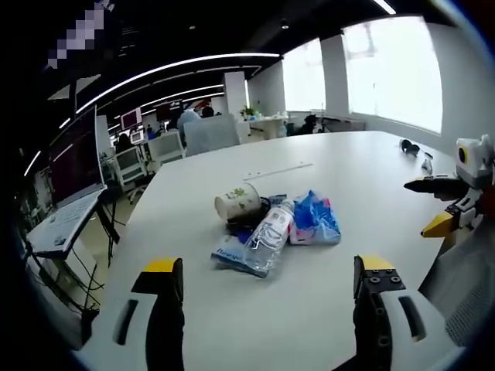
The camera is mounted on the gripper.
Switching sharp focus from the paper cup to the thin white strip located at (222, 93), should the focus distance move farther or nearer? farther
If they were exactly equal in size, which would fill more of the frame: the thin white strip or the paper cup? the paper cup
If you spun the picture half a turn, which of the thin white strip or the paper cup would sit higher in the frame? the paper cup
